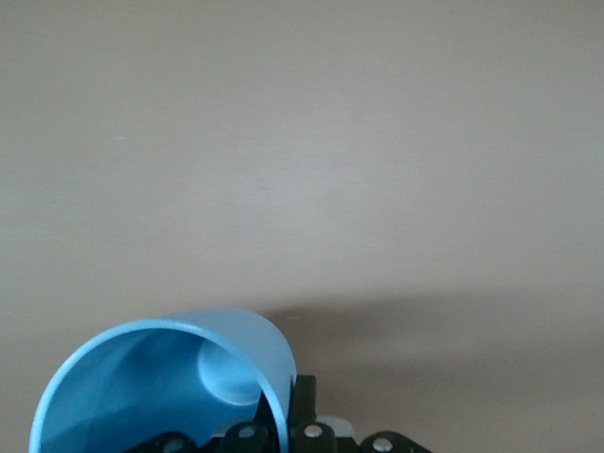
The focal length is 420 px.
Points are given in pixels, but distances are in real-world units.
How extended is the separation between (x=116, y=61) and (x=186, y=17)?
0.06 meters

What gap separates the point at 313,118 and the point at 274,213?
0.230ft

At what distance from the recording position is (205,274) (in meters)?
0.29

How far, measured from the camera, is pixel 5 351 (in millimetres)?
291

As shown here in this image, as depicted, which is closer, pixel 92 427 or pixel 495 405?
pixel 92 427

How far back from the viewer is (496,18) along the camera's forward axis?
28.5 cm

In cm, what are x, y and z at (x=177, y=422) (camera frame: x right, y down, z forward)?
(-5.4, 8.5, 17.8)

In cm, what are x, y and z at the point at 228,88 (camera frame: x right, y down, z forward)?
(-5.0, -9.4, 28.9)

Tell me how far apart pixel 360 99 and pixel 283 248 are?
0.11m

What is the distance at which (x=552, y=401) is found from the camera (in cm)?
28.2

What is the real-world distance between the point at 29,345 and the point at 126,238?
0.10 m

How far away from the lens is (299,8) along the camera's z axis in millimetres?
289

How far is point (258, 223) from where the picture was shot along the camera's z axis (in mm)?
288

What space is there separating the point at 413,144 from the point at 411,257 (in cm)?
7.8

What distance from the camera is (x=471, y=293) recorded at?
0.932 ft

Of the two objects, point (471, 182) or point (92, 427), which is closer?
point (92, 427)

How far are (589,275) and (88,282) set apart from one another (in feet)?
1.14

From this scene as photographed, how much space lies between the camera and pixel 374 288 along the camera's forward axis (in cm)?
28.6

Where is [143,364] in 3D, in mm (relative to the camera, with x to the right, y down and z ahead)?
(-65, 56, 170)

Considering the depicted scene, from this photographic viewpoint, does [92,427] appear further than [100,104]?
No

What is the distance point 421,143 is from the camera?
11.26 inches
